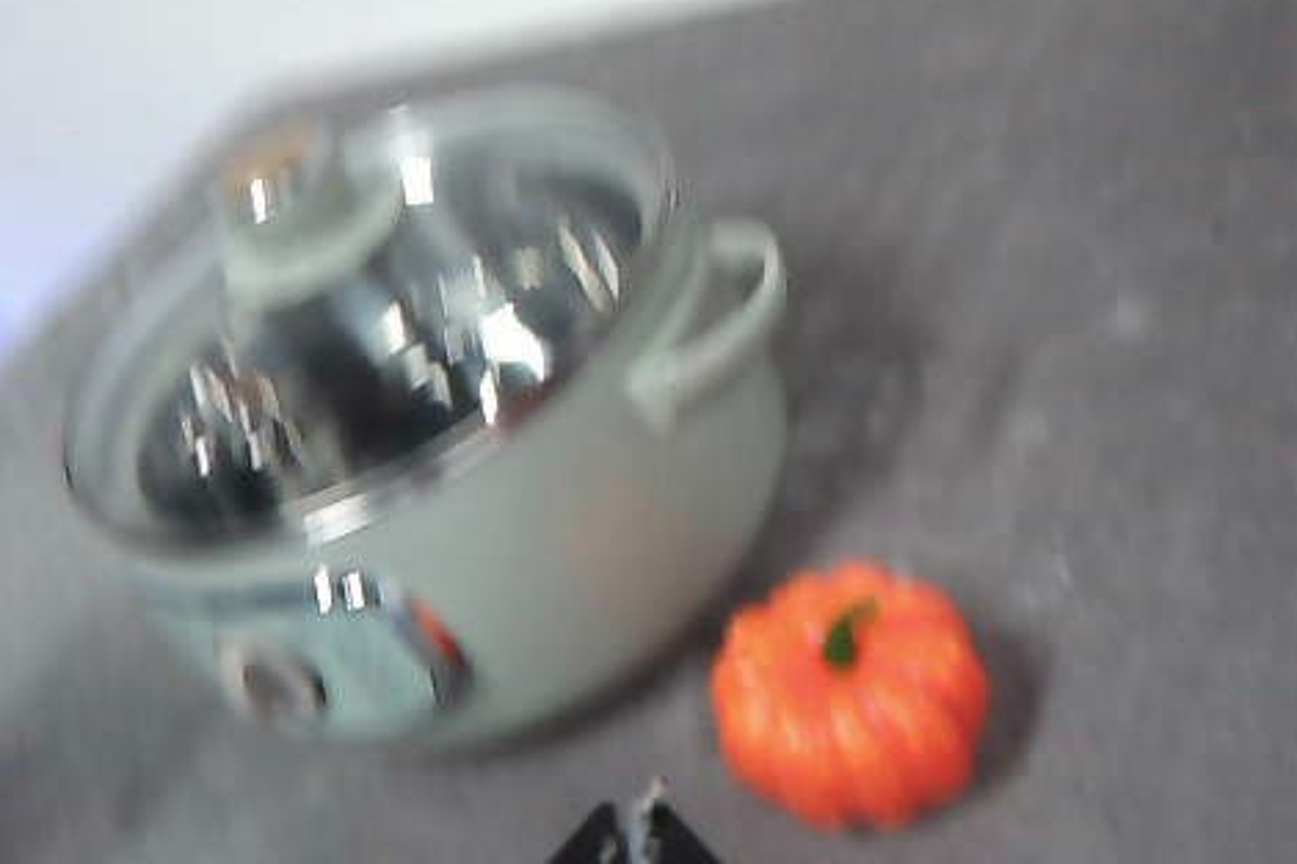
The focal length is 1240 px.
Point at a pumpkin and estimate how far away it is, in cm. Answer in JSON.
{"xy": [851, 696], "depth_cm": 35.4}
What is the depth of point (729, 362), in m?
0.371
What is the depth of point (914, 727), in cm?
34.8
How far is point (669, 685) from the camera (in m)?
0.452
